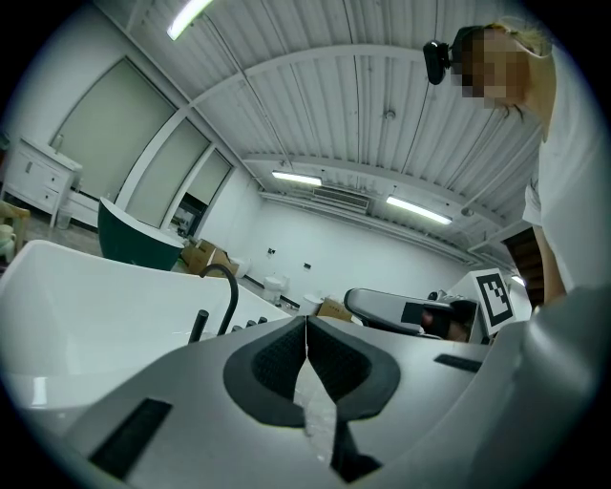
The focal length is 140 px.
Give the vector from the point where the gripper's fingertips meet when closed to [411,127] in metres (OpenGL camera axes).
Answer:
(1.247, 1.420, -1.073)

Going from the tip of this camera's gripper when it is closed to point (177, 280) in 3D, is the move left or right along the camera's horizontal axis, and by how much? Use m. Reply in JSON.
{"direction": "left", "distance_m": 0.877}

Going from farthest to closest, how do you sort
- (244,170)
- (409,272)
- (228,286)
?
1. (244,170)
2. (409,272)
3. (228,286)

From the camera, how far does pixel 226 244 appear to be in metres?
3.74

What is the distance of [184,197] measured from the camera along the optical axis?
253.9 centimetres

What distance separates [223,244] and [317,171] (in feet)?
9.93

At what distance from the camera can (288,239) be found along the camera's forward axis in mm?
3897

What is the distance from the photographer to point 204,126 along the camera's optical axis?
6.896ft

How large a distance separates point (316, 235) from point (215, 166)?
303.4 centimetres

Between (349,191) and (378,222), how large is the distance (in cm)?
93.2

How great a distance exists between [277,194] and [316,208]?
1.26 meters

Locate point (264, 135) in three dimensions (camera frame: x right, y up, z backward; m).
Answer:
(-0.764, 2.070, -2.318)

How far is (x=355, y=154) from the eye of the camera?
200.9 centimetres

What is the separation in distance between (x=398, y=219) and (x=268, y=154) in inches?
132.17

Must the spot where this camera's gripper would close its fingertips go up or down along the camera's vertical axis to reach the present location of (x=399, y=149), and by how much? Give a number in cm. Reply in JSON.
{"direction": "up", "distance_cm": 134.2}

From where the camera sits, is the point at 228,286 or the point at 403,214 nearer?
the point at 228,286

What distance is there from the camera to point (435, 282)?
2.62m

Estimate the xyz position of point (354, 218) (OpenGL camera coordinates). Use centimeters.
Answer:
(113.8, 58.4, -318.8)

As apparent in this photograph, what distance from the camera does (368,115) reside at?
1.31m

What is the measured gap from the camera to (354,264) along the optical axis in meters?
3.27

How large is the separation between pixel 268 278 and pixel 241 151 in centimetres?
305.9

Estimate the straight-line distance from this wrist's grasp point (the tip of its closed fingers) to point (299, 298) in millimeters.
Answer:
3546

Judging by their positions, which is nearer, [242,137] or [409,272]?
[242,137]

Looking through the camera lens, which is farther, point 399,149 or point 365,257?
point 365,257

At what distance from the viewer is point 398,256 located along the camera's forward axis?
3027 millimetres

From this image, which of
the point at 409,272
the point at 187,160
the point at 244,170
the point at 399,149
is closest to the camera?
the point at 399,149

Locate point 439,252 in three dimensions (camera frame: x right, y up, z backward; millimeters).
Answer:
(3196, -214, -2694)
